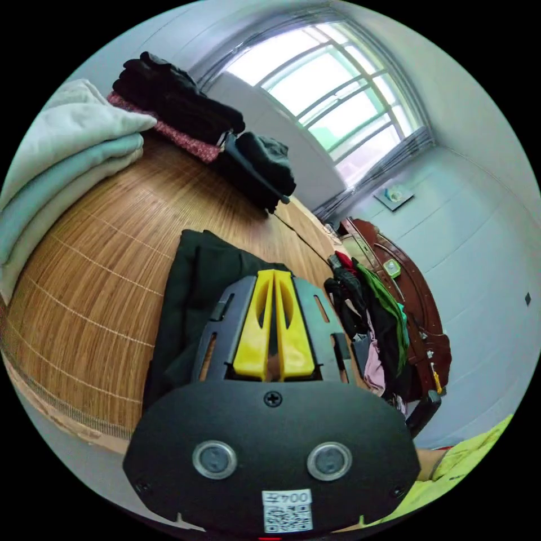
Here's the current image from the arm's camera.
**What's the spatial distance between the spot at pixel <312, 360> and the spot at pixel <202, 294>?
(a) 7.7in (b) 13.6in**
(a)

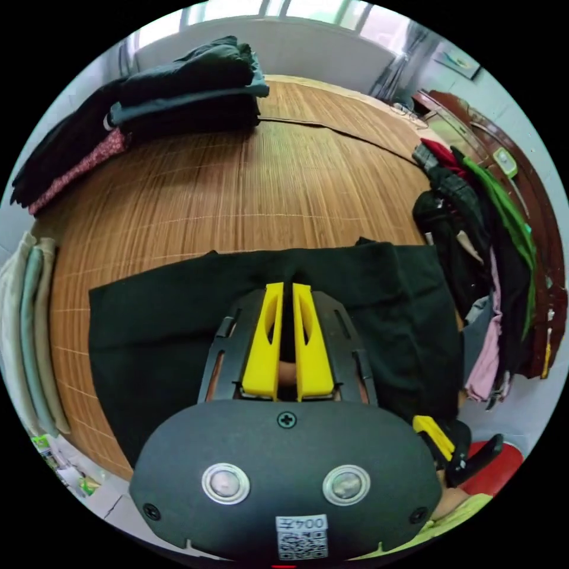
**What's the spatial distance between the spot at pixel <364, 227> and the spot at pixel <182, 176>?
(a) 56.6in (b) 6.4in (c) 27.4in (d) 13.3in**
(d)

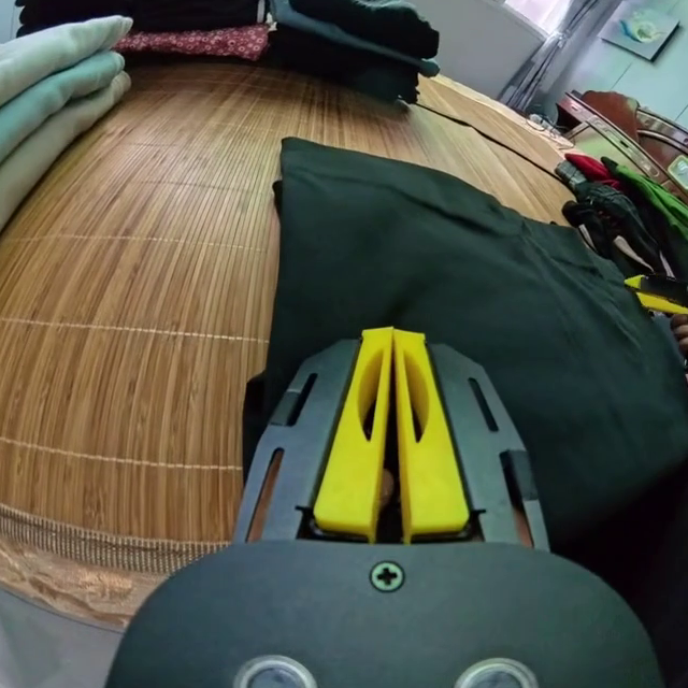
**What's the spatial distance between the spot at pixel <323, 173> and the spot at pixel <309, 73>?
(a) 12.8in (b) 18.6in**
(b)

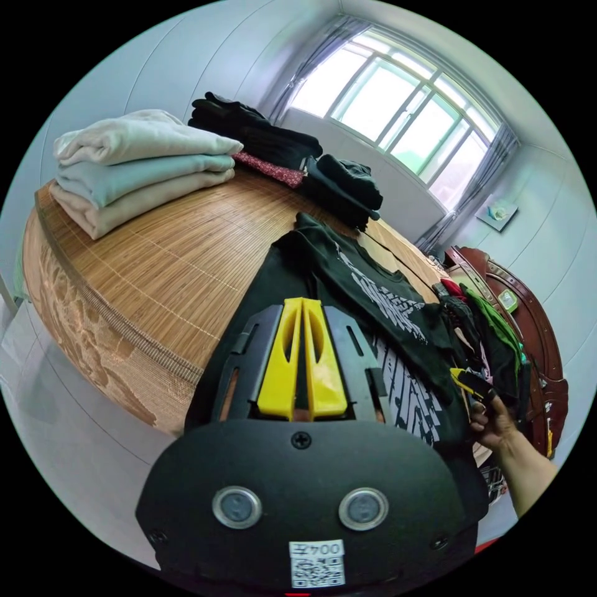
**What's the spatial distance between the spot at pixel <307, 170> and the spot at pixel <270, 385>?
(a) 29.7in (b) 20.8in (c) 42.4in**
(a)

